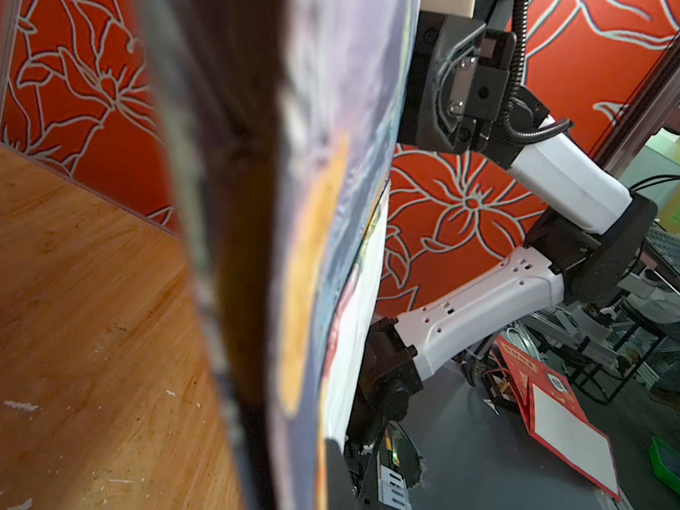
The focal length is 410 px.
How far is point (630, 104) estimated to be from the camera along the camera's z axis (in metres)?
0.661

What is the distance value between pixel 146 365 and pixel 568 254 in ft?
1.597

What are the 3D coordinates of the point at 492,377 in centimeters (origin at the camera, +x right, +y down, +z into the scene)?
(28.9, 21.7, 82.6)

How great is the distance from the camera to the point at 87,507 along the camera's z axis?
1.107 ft

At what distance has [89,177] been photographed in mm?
768

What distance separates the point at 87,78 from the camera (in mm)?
696

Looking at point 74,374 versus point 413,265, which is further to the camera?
point 413,265

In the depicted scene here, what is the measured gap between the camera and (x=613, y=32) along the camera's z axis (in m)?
0.624

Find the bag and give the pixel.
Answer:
[330, 127]

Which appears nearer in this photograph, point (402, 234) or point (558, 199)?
point (558, 199)

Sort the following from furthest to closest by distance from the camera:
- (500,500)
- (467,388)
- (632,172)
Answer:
(467,388)
(632,172)
(500,500)

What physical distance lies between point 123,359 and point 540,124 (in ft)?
1.570

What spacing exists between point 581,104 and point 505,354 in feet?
1.522

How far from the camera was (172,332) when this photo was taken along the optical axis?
53.2 cm

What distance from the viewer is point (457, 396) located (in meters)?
0.748

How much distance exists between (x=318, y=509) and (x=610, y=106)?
77.6cm

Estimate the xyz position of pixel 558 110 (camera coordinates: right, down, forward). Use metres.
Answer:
(0.348, -0.220, 0.670)

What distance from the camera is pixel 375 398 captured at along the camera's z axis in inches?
19.41
